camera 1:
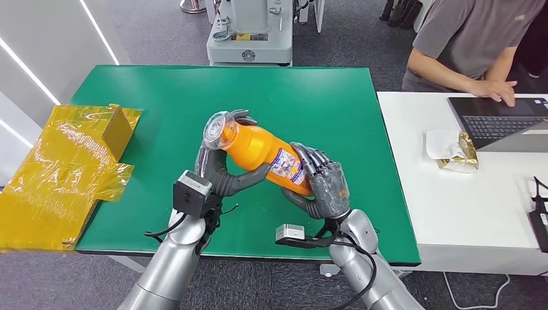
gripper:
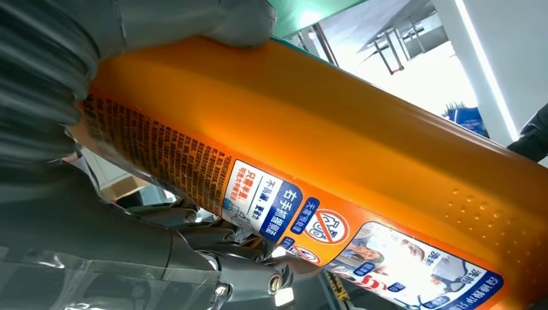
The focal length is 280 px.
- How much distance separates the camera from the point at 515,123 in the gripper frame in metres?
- Approximately 1.31 m.
